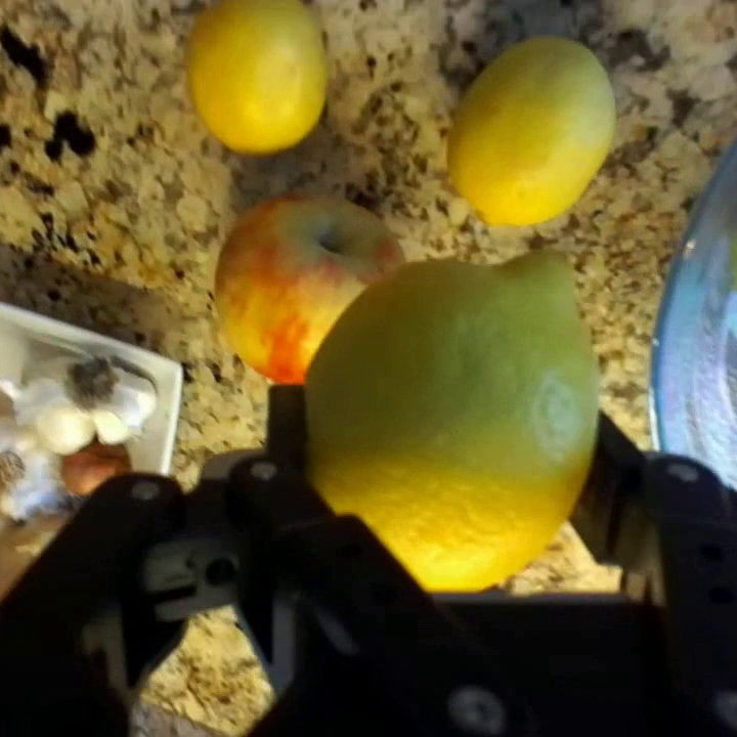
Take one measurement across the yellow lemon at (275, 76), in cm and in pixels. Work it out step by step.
Physical span: about 5.4 cm
Edge pixels: (187, 76), (327, 76)
Span in pixels = 327 - 187 = 140 px
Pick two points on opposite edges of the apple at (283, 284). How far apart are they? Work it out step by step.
Physical span: about 7.8 cm
Edge pixels: (232, 346), (352, 203)
Span in pixels = sqrt((352 - 232)^2 + (346 - 203)^2) = 187 px
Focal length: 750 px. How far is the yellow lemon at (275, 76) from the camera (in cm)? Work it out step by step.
Distance = focal length * physical span / span in pixels = 750 * 5.4 / 140 = 28.9 cm
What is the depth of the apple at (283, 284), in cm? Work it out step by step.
Distance = focal length * physical span / span in pixels = 750 * 7.8 / 187 = 31.3 cm
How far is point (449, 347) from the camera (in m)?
0.132
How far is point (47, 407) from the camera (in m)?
0.369
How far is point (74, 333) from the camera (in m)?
0.375
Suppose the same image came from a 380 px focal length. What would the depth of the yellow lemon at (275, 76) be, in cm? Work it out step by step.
Distance = focal length * physical span / span in pixels = 380 * 5.4 / 140 = 14.7 cm
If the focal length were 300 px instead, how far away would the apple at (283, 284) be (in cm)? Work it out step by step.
Distance = focal length * physical span / span in pixels = 300 * 7.8 / 187 = 12.5 cm
